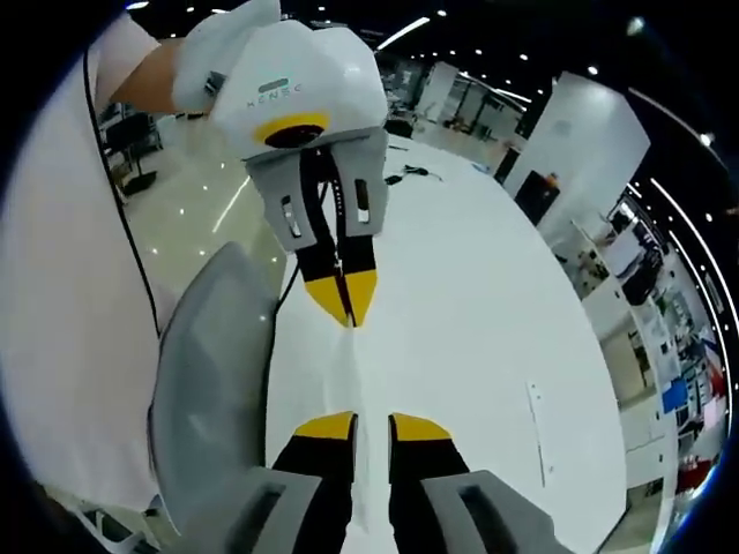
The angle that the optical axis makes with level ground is 46 deg.
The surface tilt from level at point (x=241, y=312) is 57 deg.
